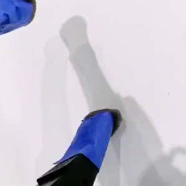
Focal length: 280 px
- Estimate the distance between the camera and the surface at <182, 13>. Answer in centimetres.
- 11.2 cm
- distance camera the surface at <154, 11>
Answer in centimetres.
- 11.9 cm
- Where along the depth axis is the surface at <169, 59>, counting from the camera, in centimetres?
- 11.8 cm
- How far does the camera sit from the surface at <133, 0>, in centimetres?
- 12.3 cm
